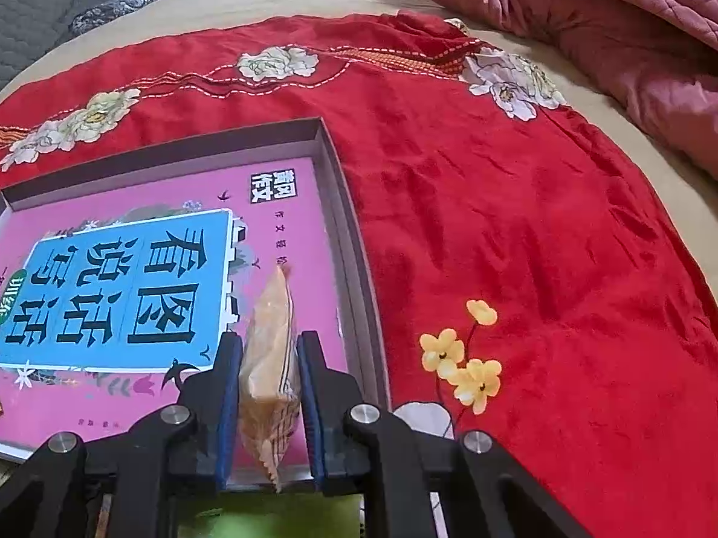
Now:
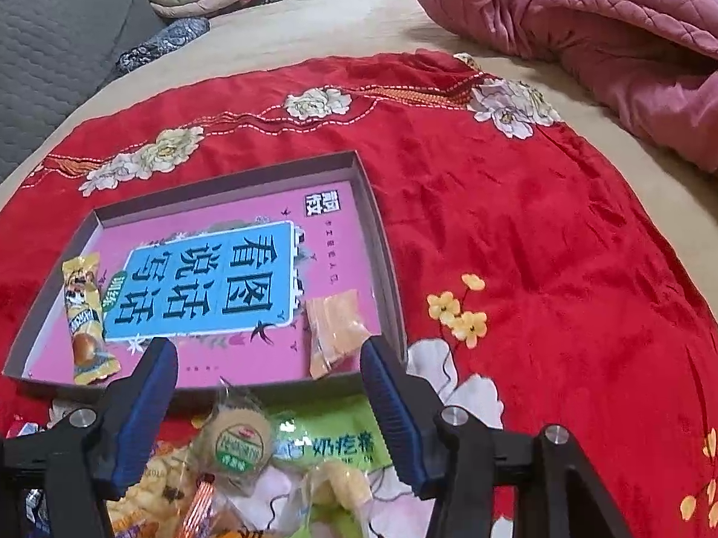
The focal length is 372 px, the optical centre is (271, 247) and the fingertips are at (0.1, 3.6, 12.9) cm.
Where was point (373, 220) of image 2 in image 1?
[341, 213]
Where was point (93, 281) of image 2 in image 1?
out of view
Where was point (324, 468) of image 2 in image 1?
out of view
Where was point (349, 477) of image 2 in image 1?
out of view
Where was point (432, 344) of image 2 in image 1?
[426, 410]
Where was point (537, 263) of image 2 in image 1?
[560, 286]
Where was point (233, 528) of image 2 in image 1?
out of view
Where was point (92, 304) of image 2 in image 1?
out of view
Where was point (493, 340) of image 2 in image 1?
[507, 401]
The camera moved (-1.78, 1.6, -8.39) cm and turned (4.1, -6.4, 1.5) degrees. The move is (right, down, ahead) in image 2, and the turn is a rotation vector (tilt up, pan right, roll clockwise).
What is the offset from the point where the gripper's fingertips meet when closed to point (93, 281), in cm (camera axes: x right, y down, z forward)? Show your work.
Match in image 1: out of view, so can't triangulate
Depth by eye: about 28.7 cm
Right of the camera: about -15.0 cm
Down from the camera: about 2.9 cm
Offset = (right, down, depth) - fingertips = (-15.0, 2.9, 28.7) - (0.1, 3.6, 12.9) = (-15.1, -0.7, 15.8) cm
Would closing now pinch that exact spot? no
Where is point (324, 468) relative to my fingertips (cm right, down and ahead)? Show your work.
Match in image 1: out of view, so can't triangulate
Depth by eye: about 15.2 cm
Right of the camera: about 2.5 cm
Down from the camera: about 10.5 cm
Offset = (right, down, depth) - fingertips = (2.5, 10.5, 15.2) - (0.1, 3.6, 12.9) = (2.4, 6.9, 2.3) cm
Would closing now pinch that exact spot? no
